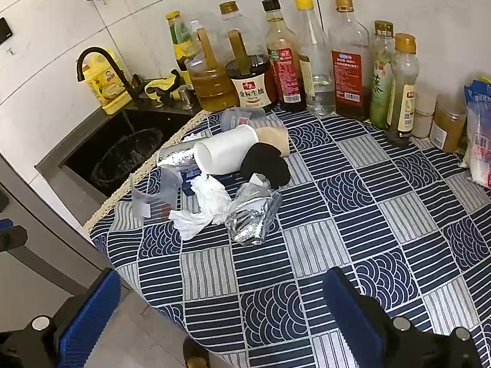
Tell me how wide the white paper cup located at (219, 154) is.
6.3cm
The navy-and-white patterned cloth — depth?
27.1cm
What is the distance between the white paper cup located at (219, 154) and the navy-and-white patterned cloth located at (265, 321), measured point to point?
23.9cm
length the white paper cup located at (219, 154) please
10.4cm
